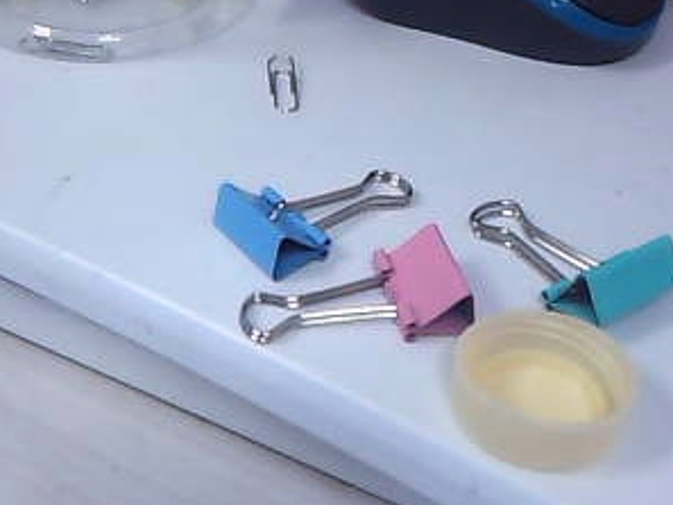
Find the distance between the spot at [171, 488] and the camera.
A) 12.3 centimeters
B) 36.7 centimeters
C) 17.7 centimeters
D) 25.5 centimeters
D) 25.5 centimeters
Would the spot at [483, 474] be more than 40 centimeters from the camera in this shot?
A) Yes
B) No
B) No
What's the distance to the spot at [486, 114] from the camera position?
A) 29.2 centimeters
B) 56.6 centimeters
A) 29.2 centimeters
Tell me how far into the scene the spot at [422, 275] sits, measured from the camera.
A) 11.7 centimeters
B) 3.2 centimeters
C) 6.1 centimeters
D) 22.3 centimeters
D) 22.3 centimeters
